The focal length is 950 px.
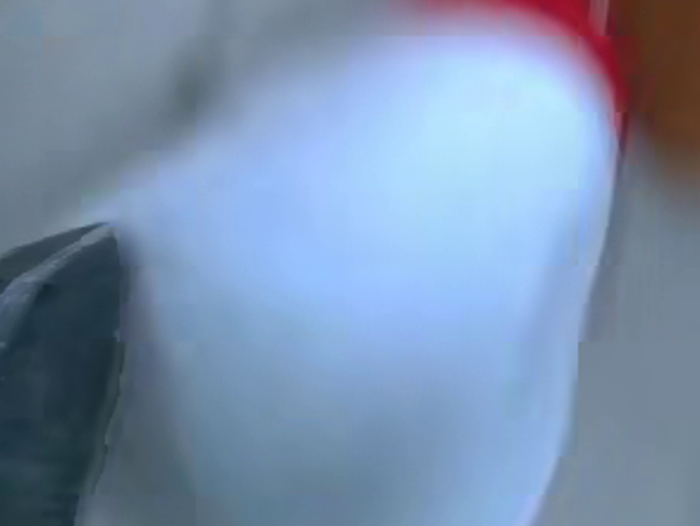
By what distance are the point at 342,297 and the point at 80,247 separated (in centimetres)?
2.6

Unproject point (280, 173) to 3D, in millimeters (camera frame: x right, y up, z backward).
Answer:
(-8, 10, -106)

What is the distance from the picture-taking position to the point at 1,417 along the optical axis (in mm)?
69

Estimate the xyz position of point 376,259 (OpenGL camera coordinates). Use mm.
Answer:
(3, 1, -100)

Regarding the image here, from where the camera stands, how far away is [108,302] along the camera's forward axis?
0.095 m

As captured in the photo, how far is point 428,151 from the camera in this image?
0.358ft

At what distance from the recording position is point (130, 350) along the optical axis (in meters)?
0.096

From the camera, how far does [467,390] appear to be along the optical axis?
100 mm

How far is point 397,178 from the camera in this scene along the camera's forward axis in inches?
4.19

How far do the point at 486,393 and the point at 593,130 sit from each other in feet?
0.137

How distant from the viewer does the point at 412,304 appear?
0.326 feet

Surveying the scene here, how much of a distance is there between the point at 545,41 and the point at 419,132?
0.099 feet

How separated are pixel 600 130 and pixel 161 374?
2.67 inches

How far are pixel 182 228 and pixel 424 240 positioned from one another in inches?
1.02

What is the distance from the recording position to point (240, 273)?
9.5 cm

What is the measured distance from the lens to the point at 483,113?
0.115m

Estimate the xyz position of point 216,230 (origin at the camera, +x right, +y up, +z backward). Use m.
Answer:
(-0.014, 0.004, -0.099)
